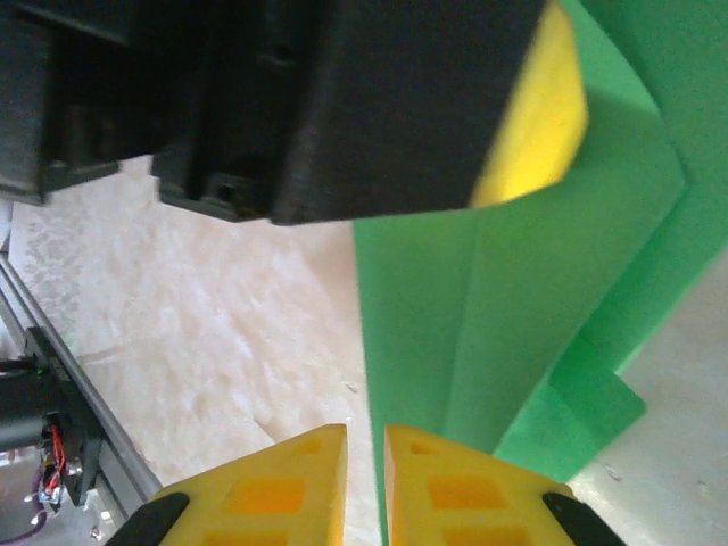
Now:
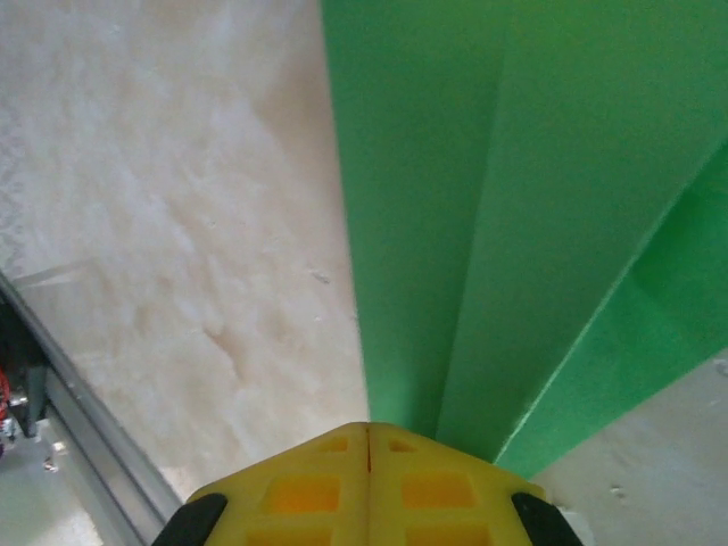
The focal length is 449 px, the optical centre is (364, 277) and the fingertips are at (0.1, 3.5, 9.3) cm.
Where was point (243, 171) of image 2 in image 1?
[296, 303]
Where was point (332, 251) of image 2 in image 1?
[360, 370]
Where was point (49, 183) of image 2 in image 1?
[128, 286]
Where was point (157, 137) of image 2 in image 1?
[227, 266]
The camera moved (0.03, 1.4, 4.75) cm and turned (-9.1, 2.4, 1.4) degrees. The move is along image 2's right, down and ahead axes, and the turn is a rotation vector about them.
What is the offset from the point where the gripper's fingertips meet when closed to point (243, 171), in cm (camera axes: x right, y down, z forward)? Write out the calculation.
Same point in image 1: (296, 303)
Lens distortion: small
With the camera's turn undone = (296, 303) rotated by (9.1, -2.4, -1.4) degrees = (276, 233)
Parallax in y = 233 - 171 = 62 px
Pixels from centre = 233 - 277 = -44 px
Depth = (focal length × move down - pixels from centre × move ahead) / parallax = (449 × 1.4 - (-44) × 4.75) / 62 = (628.6 - (-209)) / 62 = 837.6 / 62 = 13.5 cm
Right of the camera = (x - centre x) × depth / focal length = (243 - 364) × 13.5 / 449 = -3.6 cm
Down from the camera = (y - centre y) × depth / focal length = (171 - 277) × 13.5 / 449 = -3.2 cm
Offset = (right, down, depth) - fingertips = (-3.6, -3.2, 13.5) - (0.1, 3.5, 9.3) = (-3.7, -6.7, 4.2) cm
If I closed now, would that point be between the fingertips? no
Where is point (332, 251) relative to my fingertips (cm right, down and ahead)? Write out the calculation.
Same point in image 1: (360, 370)
Lens distortion: small
With the camera's turn undone = (360, 370) rotated by (9.1, -2.4, -1.4) degrees = (343, 298)
Parallax in y = 298 - 251 = 47 px
Pixels from centre = 298 - 277 = 21 px
Depth = (focal length × move down - pixels from centre × move ahead) / parallax = (449 × 1.4 - 21 × 4.75) / 47 = (628.6 - 99.75) / 47 = 528.85 / 47 = 11.3 cm
Right of the camera = (x - centre x) × depth / focal length = (332 - 364) × 11.3 / 449 = -0.8 cm
Down from the camera = (y - centre y) × depth / focal length = (251 - 277) × 11.3 / 449 = -0.7 cm
Offset = (right, down, depth) - fingertips = (-0.8, -0.7, 11.3) - (0.1, 3.5, 9.3) = (-0.9, -4.2, 2.0) cm
If I closed now, would that point be between the fingertips? no
